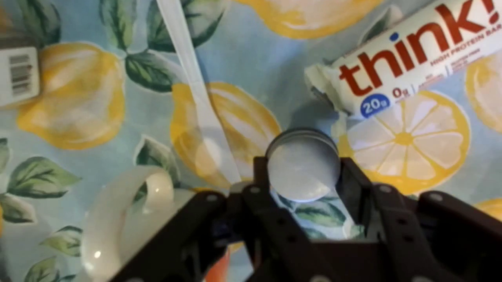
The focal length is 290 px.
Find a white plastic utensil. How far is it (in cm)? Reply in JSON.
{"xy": [200, 94], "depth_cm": 17.9}
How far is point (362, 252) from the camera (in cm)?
9.1
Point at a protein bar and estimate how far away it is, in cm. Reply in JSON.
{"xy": [415, 58], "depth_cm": 14.1}
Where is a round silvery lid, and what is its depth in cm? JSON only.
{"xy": [304, 169], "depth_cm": 16.4}
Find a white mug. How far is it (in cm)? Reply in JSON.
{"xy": [106, 235], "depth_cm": 12.5}
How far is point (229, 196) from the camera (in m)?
0.129
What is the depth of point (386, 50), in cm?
14.2
